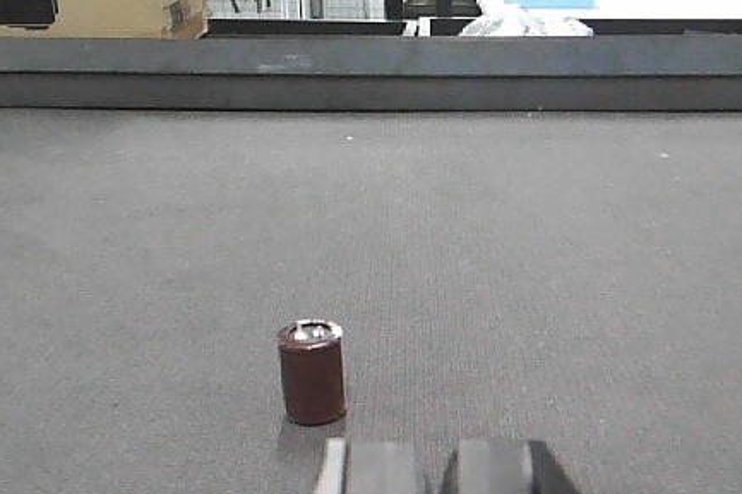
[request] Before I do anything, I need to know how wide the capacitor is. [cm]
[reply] Around 2.8cm.
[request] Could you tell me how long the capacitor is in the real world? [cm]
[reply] Around 5.0cm.
